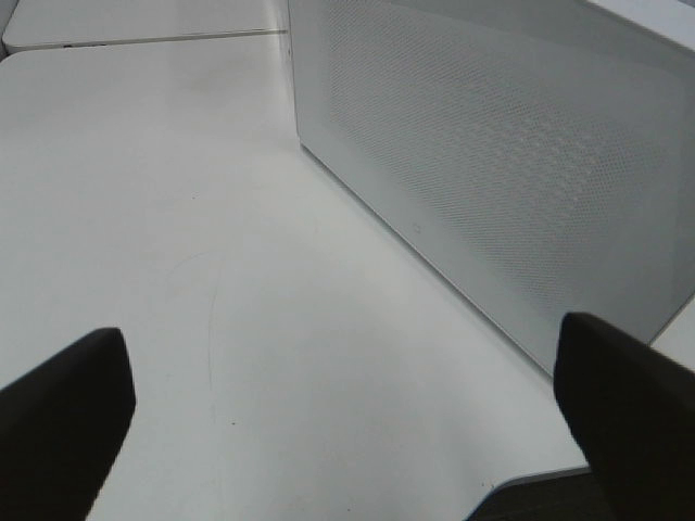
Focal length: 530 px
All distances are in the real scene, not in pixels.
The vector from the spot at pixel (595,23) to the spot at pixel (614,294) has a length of 14 cm.
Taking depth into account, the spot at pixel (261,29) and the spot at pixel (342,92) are 32 cm apart.
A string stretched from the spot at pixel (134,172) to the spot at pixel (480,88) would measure 36 cm.
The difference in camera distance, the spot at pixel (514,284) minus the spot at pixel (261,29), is -33 cm.
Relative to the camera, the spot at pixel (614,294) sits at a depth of 29 cm.
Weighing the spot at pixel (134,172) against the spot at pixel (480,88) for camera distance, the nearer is the spot at pixel (480,88).
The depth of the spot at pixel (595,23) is 23 cm.
